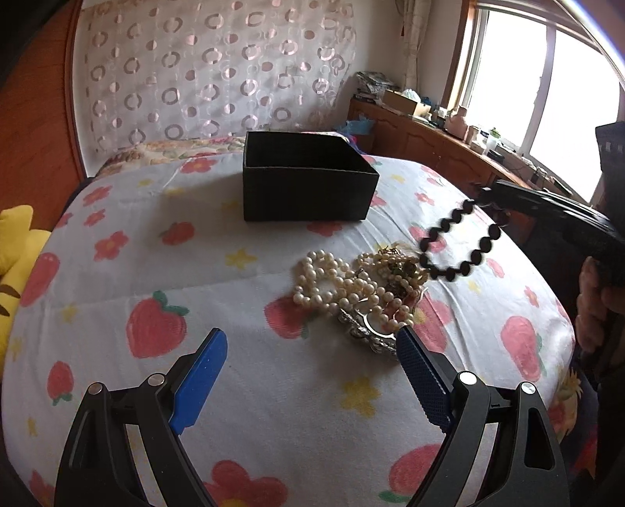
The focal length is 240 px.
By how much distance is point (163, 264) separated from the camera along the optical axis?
0.172 m

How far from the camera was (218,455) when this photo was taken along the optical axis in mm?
89

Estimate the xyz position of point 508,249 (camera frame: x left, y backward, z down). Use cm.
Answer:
(-30.4, -27.9, -2.5)

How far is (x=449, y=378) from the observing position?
0.220ft

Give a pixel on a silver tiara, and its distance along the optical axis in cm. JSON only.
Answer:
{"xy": [367, 335], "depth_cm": 14.1}

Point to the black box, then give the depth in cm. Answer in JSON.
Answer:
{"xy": [308, 183], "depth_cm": 20.4}

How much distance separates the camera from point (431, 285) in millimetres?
199

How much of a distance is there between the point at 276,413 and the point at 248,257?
12.2 cm

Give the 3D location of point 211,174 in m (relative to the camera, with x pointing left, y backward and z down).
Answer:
(0.134, -0.286, -0.122)

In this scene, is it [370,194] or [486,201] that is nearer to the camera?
[486,201]

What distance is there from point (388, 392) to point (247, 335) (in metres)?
0.096

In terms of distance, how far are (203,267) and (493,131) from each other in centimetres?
178.9

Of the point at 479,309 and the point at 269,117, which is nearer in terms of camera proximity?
the point at 479,309

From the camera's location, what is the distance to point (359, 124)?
5.384 feet

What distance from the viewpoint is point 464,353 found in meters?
0.152

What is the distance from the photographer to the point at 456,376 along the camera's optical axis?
0.217ft

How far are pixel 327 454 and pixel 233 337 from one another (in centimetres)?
9.0

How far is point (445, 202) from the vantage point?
335mm

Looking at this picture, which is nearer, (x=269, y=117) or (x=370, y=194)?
(x=370, y=194)
